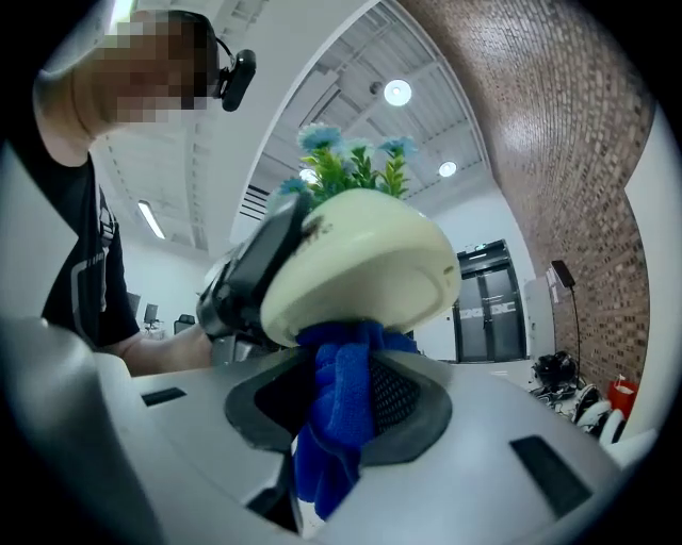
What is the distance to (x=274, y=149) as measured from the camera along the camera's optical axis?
4123 mm

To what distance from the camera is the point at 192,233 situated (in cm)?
272.4

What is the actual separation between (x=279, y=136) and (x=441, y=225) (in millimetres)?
5802

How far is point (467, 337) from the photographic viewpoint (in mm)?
3673

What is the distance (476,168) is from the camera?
3975 millimetres

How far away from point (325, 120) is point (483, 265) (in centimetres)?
597.3

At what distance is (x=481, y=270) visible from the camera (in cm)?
377.9

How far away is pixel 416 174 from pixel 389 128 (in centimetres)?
192.3

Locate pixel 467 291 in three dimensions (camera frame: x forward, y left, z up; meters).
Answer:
(3.992, -3.699, -0.666)

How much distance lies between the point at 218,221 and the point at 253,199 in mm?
1583

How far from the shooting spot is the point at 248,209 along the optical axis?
3.19 m

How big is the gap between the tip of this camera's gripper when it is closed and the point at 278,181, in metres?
6.21

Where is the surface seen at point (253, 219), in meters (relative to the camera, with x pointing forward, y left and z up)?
(2.915, 1.757, 0.974)

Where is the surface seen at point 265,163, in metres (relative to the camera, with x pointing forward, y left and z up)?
(4.527, 2.505, 3.512)

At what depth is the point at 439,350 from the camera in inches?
160.31

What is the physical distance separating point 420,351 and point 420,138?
644.9 centimetres

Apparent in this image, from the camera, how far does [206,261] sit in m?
3.27

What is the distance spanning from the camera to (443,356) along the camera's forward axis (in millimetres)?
3941

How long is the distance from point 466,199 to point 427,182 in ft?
5.00
